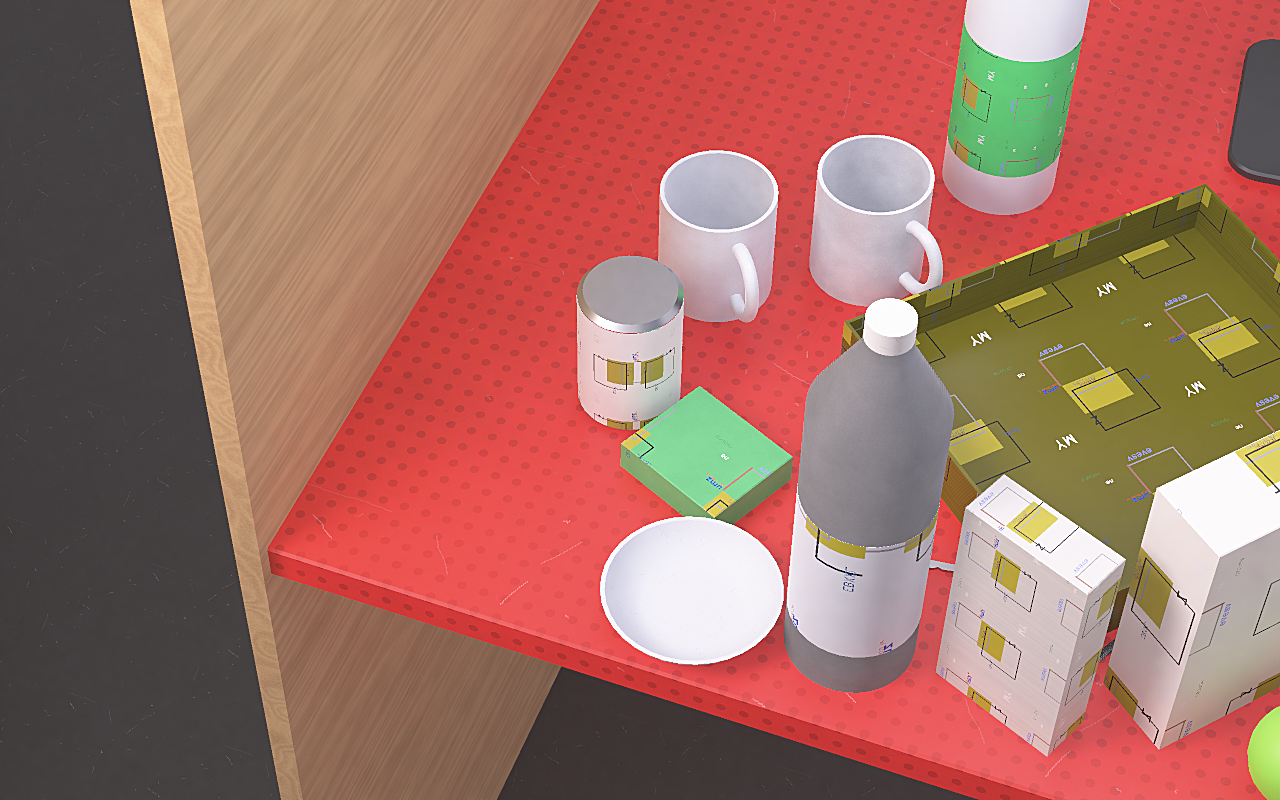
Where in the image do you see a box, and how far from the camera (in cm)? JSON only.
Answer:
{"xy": [1027, 613], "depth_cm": 146.2}

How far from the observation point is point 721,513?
1.64 m

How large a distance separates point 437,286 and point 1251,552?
2.203ft

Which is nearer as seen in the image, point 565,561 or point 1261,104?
point 565,561

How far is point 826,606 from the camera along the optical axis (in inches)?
59.36

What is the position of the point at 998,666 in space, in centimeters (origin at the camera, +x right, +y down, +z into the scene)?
(22.7, 16.9, 151.9)

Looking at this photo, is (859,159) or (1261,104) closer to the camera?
(859,159)

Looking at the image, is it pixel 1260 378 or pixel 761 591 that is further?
pixel 1260 378

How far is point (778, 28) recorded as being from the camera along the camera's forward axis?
2.01m

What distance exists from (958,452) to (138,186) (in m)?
1.64

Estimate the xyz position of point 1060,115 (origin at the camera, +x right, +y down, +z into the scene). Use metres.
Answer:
(0.316, -0.214, 1.806)

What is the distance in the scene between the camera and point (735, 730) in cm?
252.3

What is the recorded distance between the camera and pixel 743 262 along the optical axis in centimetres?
171.4

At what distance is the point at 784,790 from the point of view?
97.45 inches

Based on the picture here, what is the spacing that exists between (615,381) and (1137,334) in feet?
1.32

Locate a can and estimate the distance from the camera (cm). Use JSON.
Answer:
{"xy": [629, 341], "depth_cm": 163.8}

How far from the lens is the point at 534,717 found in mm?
2522

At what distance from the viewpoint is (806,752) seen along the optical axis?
2506mm

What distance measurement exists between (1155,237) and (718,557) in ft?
1.51
